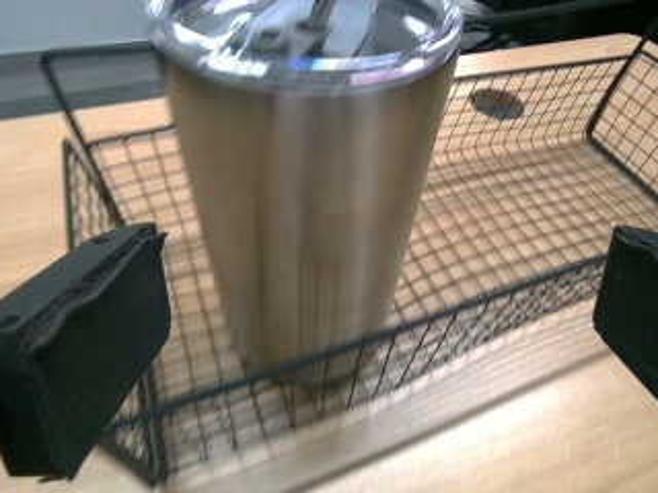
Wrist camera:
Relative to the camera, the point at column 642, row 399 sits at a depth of 8.6 in.
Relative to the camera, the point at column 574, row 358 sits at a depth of 9.1 in.
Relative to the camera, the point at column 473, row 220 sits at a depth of 11.6 in.
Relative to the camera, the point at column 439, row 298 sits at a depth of 10.0 in.
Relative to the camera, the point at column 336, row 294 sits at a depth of 6.2 in.
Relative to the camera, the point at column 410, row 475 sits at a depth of 7.7 in.
